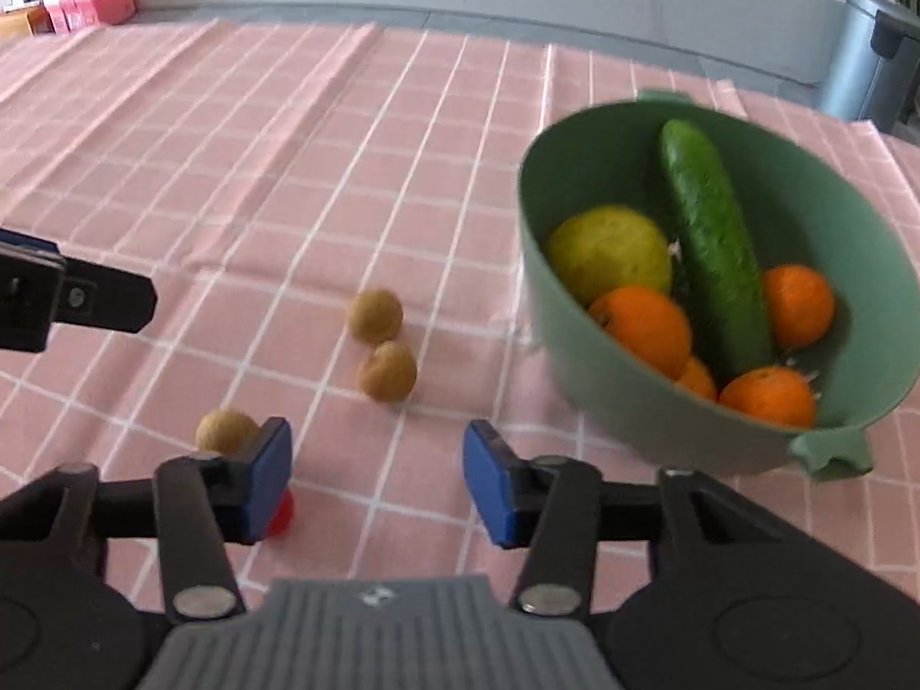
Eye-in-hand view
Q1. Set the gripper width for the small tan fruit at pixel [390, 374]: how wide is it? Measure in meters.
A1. 0.025

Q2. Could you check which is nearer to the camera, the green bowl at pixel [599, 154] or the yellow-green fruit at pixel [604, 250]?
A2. yellow-green fruit

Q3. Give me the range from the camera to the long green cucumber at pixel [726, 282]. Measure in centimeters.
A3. 23.1

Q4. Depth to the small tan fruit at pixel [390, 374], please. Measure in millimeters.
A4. 241

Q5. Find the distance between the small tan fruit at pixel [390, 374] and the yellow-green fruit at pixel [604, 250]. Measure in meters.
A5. 0.101

